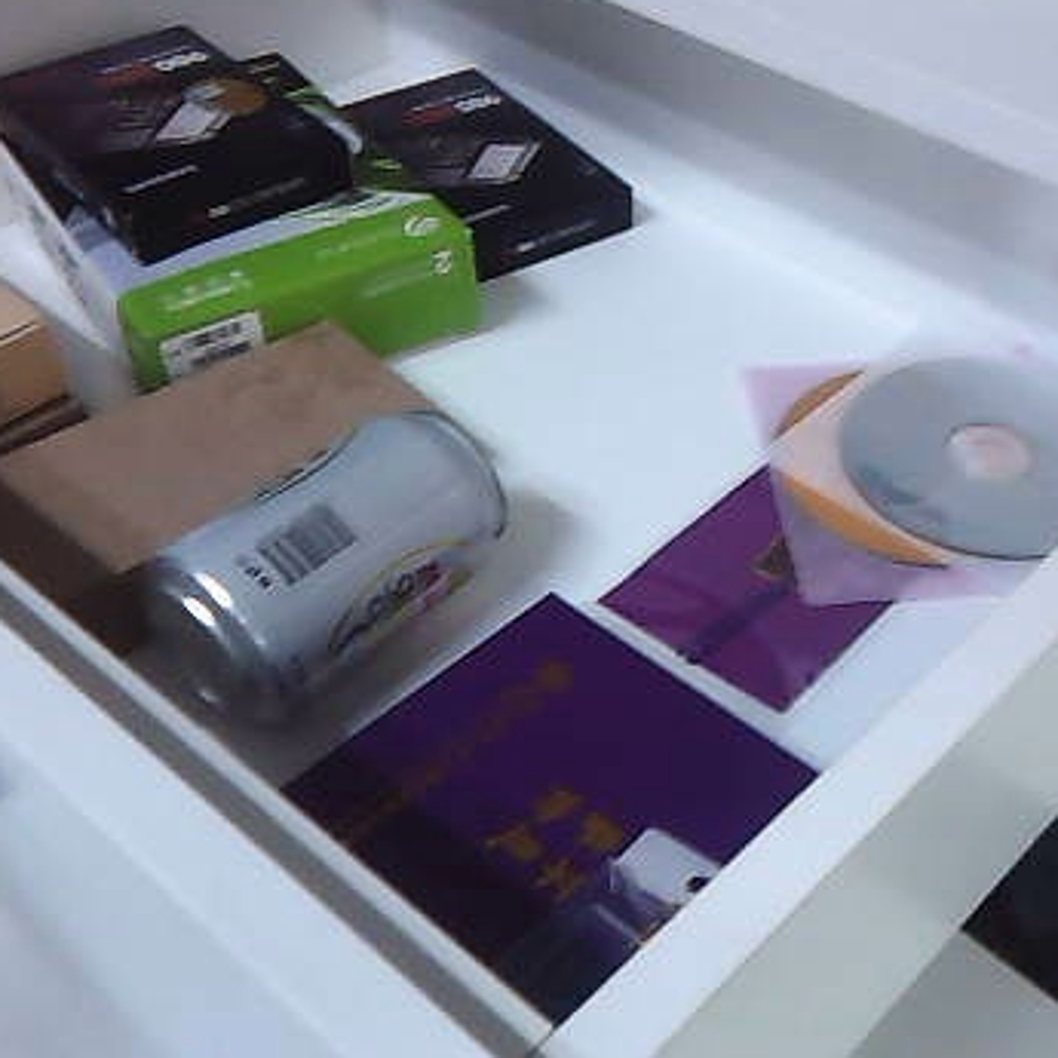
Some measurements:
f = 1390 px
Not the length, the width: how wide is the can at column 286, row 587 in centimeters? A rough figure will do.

6 centimeters

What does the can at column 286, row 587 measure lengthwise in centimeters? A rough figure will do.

13 centimeters

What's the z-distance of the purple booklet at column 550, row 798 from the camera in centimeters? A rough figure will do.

43 centimeters

